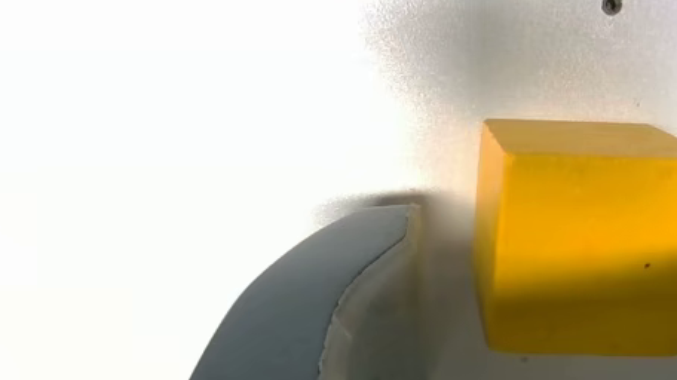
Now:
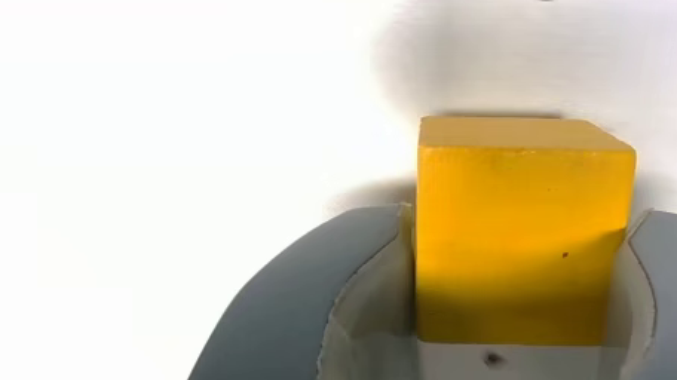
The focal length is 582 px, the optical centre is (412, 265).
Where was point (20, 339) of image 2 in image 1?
[18, 365]
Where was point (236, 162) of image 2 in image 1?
[253, 185]
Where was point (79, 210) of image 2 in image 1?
[80, 231]
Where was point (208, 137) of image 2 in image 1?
[222, 157]
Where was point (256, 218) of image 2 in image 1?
[273, 246]
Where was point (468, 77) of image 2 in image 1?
[517, 97]
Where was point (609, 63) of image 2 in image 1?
out of view
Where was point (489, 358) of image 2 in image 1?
out of view
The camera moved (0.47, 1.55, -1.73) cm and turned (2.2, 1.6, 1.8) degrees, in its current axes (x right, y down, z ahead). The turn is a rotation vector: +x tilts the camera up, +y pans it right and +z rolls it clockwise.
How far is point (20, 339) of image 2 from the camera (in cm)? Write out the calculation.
Match in image 1: (18, 365)
Lens distortion: small
Without the rotation = (18, 365) rotated by (-2.2, -1.6, -1.8) degrees = (-6, 403)
Disparity in y = 403 - 339 = 64 px
Pixels from centre = 403 - 265 = 138 px
Depth = (focal length * move down - pixels from centre * move ahead) / disparity = (582 * 1.55 - 138 * (-1.73)) / 64 = (902.1 - (-238.74)) / 64 = 1140.84 / 64 = 17.8 cm
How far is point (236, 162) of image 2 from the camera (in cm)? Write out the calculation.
Match in image 1: (253, 185)
Lens distortion: small
Without the rotation = (253, 185) rotated by (-2.2, -1.6, -1.8) degrees = (234, 212)
Disparity in y = 212 - 162 = 50 px
Pixels from centre = 212 - 265 = -53 px
Depth = (focal length * move down - pixels from centre * move ahead) / disparity = (582 * 1.55 - (-53) * (-1.73)) / 50 = (902.1 - 91.69) / 50 = 810.41 / 50 = 16.2 cm
